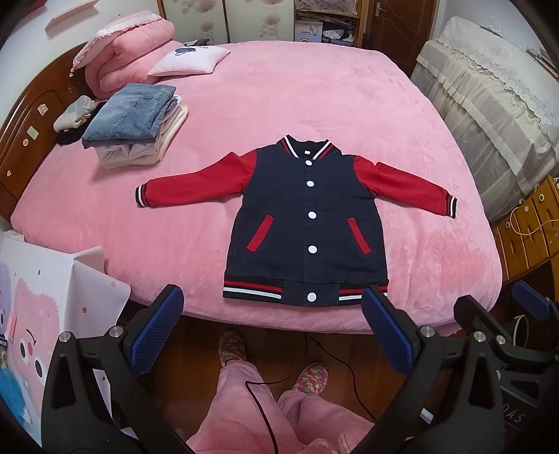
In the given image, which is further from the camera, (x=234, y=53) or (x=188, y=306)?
(x=234, y=53)

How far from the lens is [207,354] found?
1.061 meters

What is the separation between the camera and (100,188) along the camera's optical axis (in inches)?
23.45

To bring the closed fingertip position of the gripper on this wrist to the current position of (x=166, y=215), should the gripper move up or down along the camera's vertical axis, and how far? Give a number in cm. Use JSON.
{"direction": "up", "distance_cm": 5.7}

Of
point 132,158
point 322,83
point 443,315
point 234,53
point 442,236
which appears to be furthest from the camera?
point 234,53

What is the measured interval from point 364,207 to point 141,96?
88.8 centimetres

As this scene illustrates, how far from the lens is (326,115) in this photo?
73.2cm

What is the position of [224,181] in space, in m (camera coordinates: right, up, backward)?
(-0.139, 0.117, -0.570)

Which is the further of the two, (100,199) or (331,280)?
(100,199)

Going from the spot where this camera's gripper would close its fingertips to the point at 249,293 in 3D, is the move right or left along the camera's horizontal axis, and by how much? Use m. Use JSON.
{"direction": "left", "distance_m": 0.053}

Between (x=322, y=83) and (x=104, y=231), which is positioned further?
(x=322, y=83)

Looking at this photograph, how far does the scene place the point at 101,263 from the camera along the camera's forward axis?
0.435 meters

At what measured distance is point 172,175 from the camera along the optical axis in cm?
60.0

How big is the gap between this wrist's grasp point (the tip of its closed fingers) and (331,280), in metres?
0.341

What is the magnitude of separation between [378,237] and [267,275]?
0.923ft

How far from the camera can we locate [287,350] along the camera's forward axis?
1.090m

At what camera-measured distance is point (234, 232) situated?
50.0cm

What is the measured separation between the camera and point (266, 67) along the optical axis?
98.8 centimetres

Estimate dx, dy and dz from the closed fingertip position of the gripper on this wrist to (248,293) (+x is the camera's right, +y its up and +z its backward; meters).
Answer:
(-0.056, -0.111, -0.300)

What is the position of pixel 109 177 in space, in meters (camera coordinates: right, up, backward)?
(-0.623, 0.173, -0.616)

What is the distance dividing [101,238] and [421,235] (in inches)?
36.65

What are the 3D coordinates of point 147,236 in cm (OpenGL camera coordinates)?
(-34.1, -3.4, -50.0)

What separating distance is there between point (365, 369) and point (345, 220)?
42.65 inches

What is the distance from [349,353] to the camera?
1060 mm

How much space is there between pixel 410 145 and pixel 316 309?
684mm

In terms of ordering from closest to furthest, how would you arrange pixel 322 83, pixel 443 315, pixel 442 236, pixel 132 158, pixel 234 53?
pixel 443 315
pixel 442 236
pixel 132 158
pixel 322 83
pixel 234 53

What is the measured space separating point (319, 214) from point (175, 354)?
1220mm
